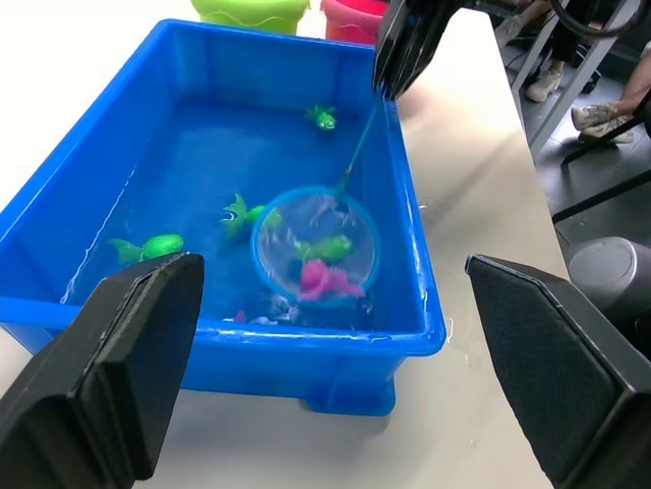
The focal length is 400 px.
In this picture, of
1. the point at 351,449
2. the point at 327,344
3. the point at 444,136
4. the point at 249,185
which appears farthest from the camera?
the point at 444,136

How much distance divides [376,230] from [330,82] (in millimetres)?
167

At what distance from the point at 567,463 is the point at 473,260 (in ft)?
0.15

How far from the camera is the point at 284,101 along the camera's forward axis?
1.159 feet

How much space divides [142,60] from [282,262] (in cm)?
17.0

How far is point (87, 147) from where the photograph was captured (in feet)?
0.71

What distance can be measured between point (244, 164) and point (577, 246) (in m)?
0.35

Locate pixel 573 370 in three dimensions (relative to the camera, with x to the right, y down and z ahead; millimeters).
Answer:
(40, 20, 63)

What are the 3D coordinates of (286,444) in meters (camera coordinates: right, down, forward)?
(-0.017, 0.100, 0.201)

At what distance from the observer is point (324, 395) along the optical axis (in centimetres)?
20.9

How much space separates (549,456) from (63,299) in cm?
22.7

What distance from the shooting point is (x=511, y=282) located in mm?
81

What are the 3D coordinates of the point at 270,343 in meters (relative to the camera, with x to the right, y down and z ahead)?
(-0.019, 0.037, 0.150)

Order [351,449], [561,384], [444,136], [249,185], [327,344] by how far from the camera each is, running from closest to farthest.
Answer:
[561,384] < [327,344] < [351,449] < [249,185] < [444,136]

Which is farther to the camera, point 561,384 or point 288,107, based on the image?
point 288,107

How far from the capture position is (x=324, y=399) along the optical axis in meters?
0.21

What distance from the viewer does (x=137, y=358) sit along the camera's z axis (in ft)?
0.20

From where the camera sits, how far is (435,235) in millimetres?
308

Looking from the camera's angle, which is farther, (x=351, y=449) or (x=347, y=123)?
(x=347, y=123)

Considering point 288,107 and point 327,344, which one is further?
point 288,107

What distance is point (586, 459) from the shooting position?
0.06m

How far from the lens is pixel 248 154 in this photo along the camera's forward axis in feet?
1.07

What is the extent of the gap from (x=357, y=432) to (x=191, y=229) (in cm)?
16.1
